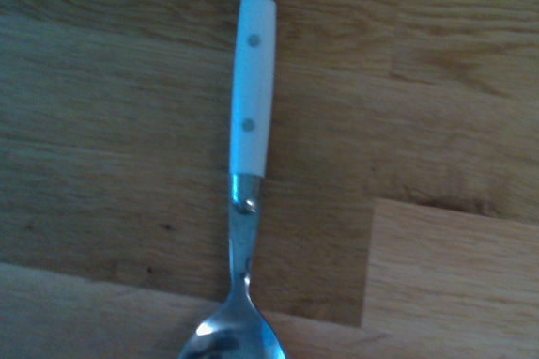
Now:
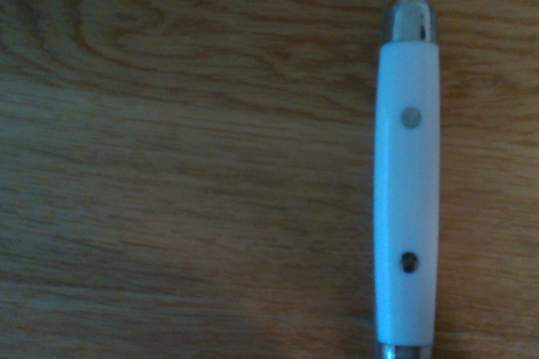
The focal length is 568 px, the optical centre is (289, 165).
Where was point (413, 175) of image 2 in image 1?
[254, 75]
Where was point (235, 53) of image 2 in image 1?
[156, 5]
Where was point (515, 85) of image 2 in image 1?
[328, 33]
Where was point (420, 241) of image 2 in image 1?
[256, 112]
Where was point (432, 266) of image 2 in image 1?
[262, 129]
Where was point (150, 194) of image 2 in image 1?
[96, 89]
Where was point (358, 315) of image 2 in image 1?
[224, 169]
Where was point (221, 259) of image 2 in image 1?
[138, 131]
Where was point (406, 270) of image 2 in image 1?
[247, 130]
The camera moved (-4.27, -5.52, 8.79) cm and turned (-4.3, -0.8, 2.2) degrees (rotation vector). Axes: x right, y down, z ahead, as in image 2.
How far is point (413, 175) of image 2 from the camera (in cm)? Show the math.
In image 1: (254, 75)
Lens distortion: small
Without the rotation = (254, 75) rotated by (4.3, 0.8, -2.2) degrees = (257, 32)
Shift in x = 257 - 413 = -156 px
Pixels from centre = 257 - 289 = -32 px
Depth = (focal length · move right - pixels from centre · move ahead) / shift = (568 · (-4.27) - (-32) · 8.79) / (-156) = (-2425.36 - (-281.28)) / (-156) = -2144.08 / (-156) = 13.7 cm
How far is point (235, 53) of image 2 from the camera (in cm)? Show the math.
In image 1: (156, 5)
Lens distortion: small
Without the rotation = (156, 5) rotated by (4.3, 0.8, -2.2) degrees = (154, -36)
Shift in y = -36 - 53 = -89 px
Pixels from centre = -36 - 165 = -201 px
Depth = (focal length · move down - pixels from centre · move ahead) / shift = (568 · (-5.52) - (-201) · 8.79) / (-89) = (-3135.36 - (-1766.79)) / (-89) = -1368.57 / (-89) = 15.4 cm
